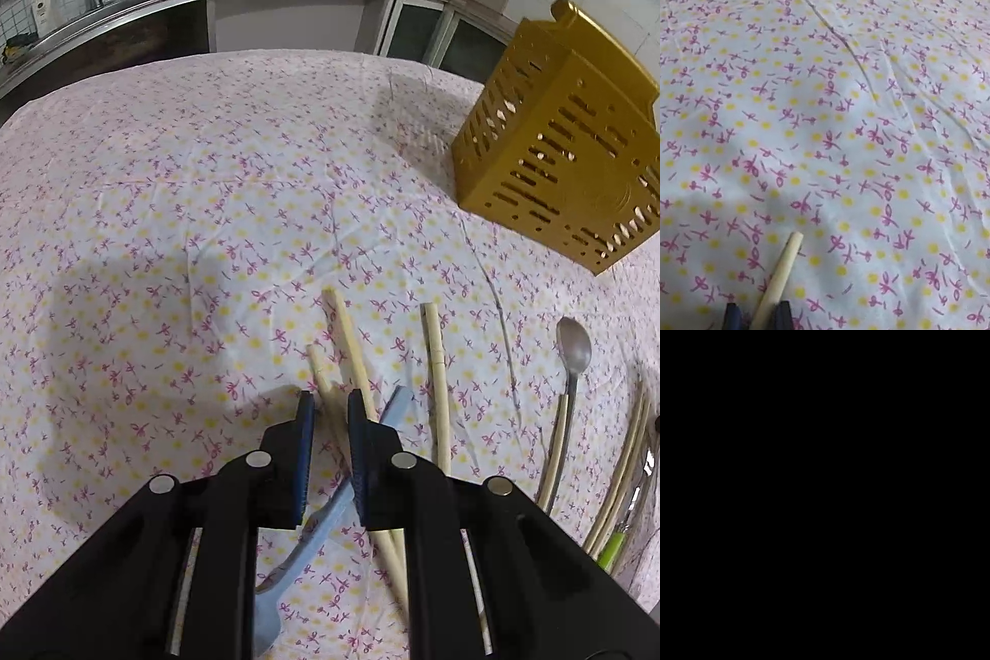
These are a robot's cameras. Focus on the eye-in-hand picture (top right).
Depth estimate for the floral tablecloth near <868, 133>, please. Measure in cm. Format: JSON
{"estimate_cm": 15.7}
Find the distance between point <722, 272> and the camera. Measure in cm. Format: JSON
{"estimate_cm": 12.4}
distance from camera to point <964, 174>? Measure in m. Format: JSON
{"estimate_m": 0.152}
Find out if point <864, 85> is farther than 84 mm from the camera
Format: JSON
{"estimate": true}
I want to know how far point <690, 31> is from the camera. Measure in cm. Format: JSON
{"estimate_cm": 18.9}
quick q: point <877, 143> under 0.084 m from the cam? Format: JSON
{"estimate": false}
